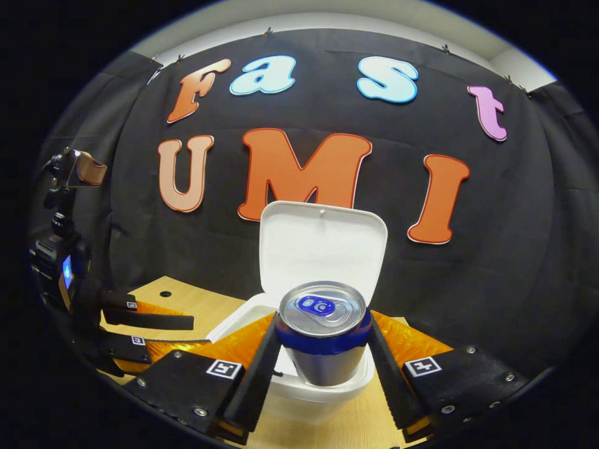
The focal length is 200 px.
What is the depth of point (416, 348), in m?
0.081
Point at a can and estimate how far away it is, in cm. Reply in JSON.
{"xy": [322, 321], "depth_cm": 11.0}
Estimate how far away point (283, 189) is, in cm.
51.8
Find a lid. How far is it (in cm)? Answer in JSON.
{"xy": [322, 240], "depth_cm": 28.1}
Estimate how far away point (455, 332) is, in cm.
52.6
